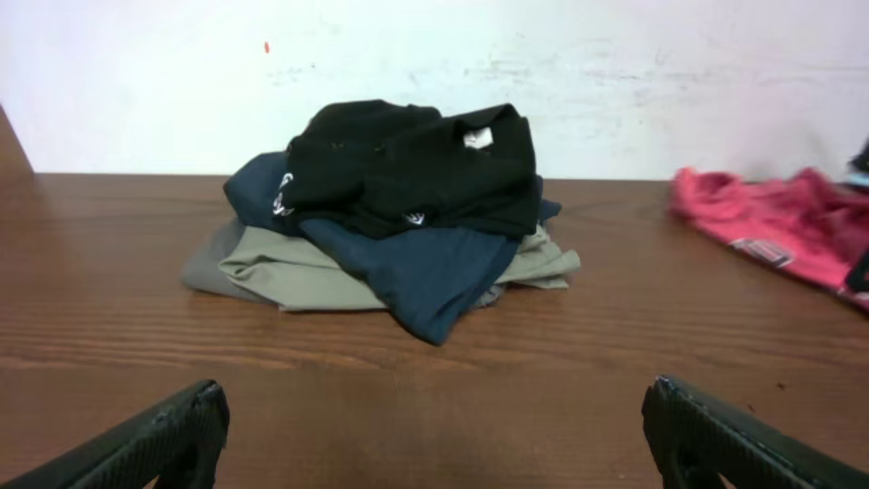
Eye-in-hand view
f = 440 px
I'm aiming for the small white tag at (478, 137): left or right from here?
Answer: right
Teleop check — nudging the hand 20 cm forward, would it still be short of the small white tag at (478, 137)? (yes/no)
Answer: yes
